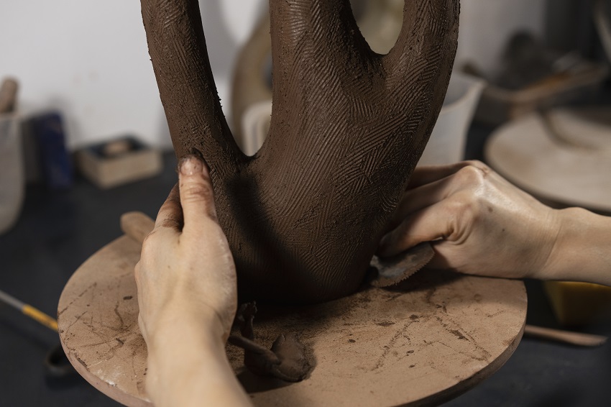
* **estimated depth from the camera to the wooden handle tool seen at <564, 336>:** 39 inches.
